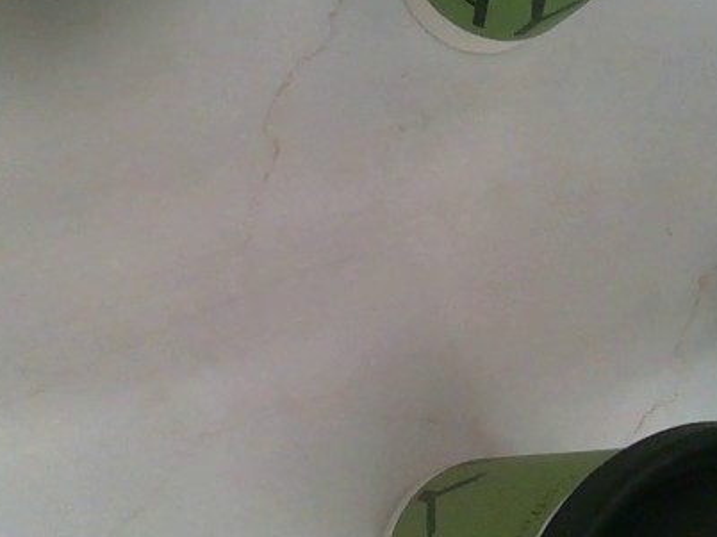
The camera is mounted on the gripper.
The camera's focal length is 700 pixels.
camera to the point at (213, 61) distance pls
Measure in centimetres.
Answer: 22.1 centimetres
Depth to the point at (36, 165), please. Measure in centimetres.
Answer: 19.9 centimetres
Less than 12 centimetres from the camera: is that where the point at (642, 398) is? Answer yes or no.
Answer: No
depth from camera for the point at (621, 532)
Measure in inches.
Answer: 4.3 inches
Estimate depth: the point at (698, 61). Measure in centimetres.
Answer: 28.3 centimetres
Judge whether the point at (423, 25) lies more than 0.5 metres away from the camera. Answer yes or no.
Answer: No
